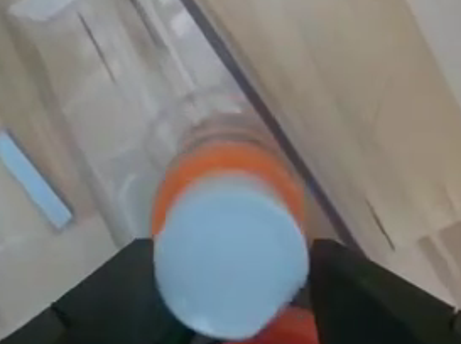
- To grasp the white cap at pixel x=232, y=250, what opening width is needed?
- 25 millimeters
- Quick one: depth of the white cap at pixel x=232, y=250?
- 89 millimeters
